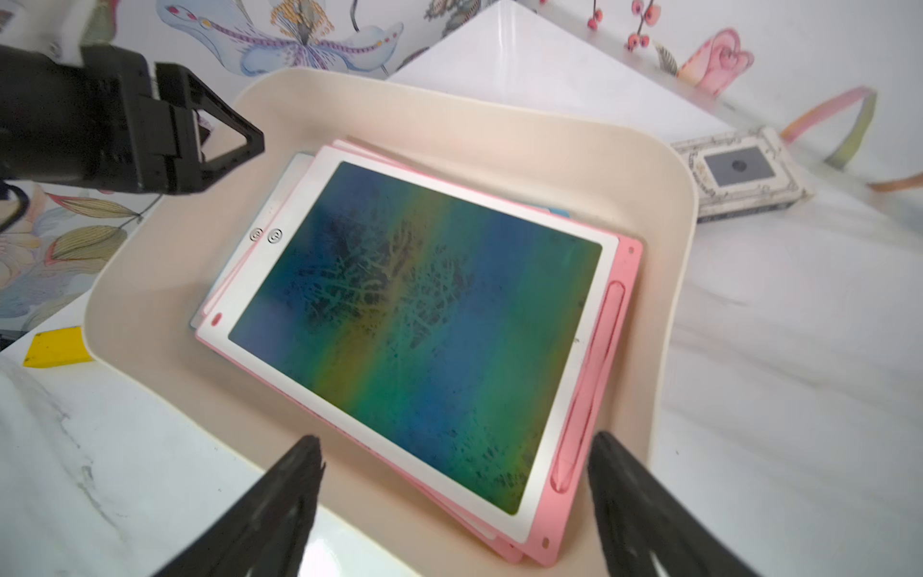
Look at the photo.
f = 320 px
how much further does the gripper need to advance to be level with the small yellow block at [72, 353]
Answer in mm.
169 millimetres.

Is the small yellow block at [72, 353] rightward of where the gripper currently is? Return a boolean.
False

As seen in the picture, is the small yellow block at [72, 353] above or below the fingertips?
Above.

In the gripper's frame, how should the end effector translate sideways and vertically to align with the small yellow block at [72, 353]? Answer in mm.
Left by 349 millimetres and down by 103 millimetres.

